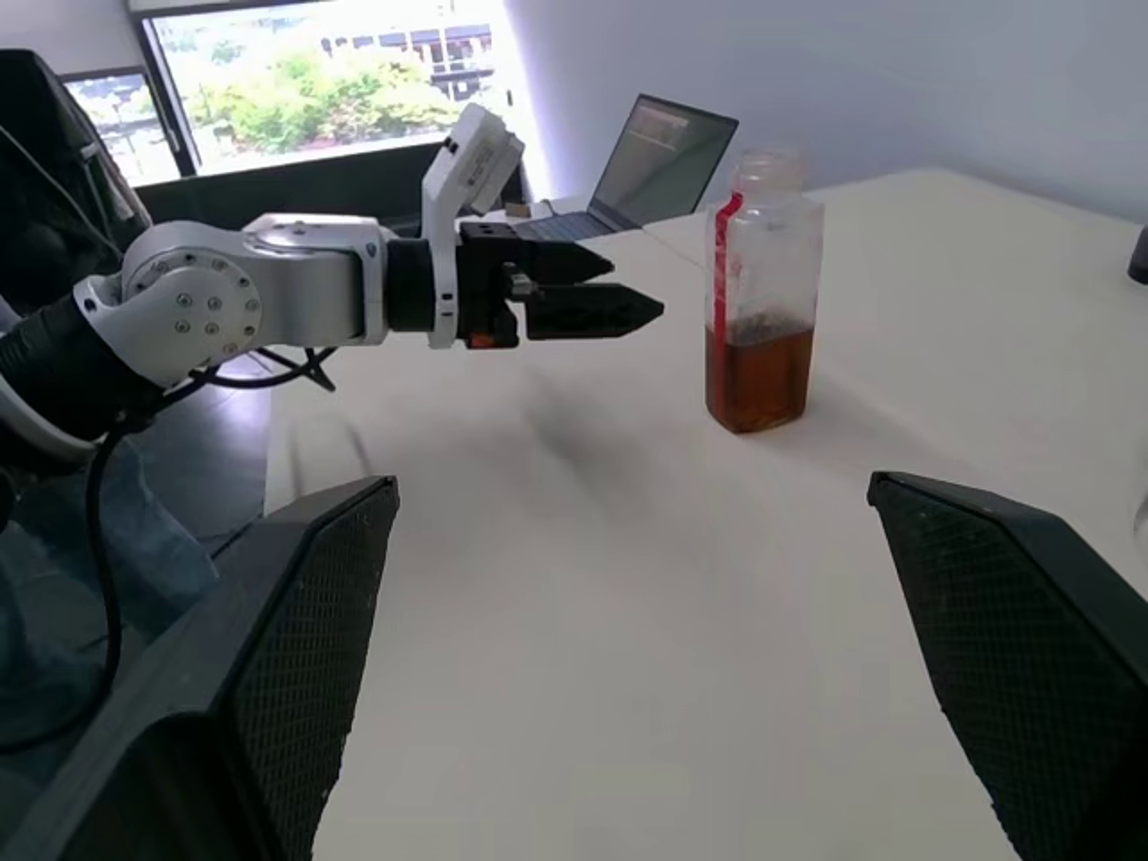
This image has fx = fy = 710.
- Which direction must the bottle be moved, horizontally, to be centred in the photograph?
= left
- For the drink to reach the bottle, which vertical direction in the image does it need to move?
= up
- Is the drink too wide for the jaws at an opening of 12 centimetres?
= no
